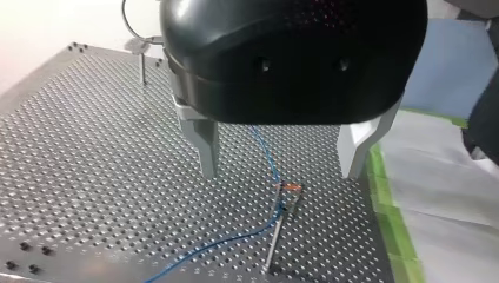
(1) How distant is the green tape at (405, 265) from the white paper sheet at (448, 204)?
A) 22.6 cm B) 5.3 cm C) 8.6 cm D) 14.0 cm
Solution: A
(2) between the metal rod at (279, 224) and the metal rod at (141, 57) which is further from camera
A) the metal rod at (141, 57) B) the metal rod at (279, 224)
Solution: A
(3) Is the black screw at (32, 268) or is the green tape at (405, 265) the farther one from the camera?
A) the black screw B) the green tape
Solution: B
